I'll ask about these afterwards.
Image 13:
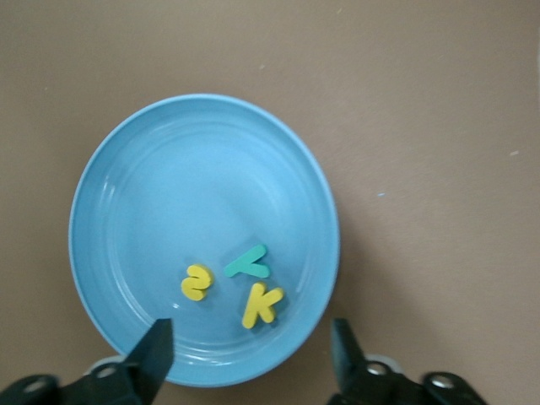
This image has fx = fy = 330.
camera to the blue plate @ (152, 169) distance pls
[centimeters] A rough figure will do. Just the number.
24
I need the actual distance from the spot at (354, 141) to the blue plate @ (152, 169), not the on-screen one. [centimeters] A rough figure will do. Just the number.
15
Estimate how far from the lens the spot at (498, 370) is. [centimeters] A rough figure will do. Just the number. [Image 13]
21
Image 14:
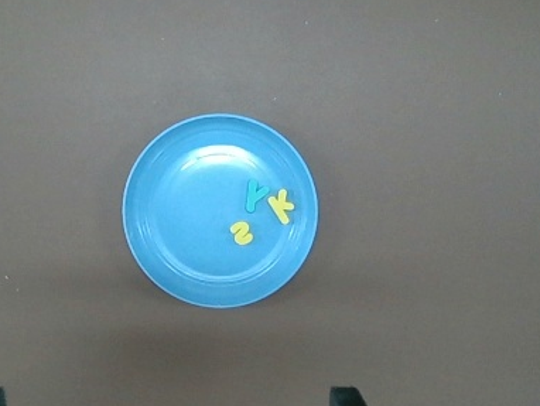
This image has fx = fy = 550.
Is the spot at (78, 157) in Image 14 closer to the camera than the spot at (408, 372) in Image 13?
No.
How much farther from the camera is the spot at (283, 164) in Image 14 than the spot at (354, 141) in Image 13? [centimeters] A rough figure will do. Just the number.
34
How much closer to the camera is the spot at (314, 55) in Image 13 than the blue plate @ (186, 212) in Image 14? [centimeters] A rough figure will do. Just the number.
34
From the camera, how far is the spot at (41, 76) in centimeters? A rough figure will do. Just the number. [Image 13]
28
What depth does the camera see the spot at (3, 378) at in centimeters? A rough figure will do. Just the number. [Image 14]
57
